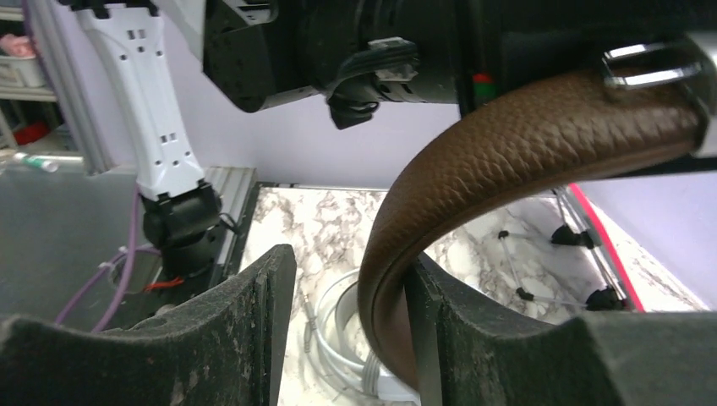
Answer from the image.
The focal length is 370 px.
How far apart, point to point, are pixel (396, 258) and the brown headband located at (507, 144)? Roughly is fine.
The segment joining pixel (396, 258) and the brown headband located at (507, 144) has a length of 41 millimeters.

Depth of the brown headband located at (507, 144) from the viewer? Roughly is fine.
The camera depth at the brown headband located at (507, 144) is 74 millimeters.

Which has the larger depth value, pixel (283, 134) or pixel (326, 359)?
Between pixel (326, 359) and pixel (283, 134), the one that lies farther from the camera is pixel (283, 134).

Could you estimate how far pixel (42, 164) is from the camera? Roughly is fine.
The distance between the camera and pixel (42, 164) comes out to 701 millimeters.

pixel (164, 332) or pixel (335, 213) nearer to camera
For pixel (164, 332) versus pixel (335, 213), closer to the camera is pixel (164, 332).

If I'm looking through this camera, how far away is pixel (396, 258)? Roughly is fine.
Pixel (396, 258) appears at a camera distance of 98 millimeters.

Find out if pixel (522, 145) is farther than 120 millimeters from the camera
No.

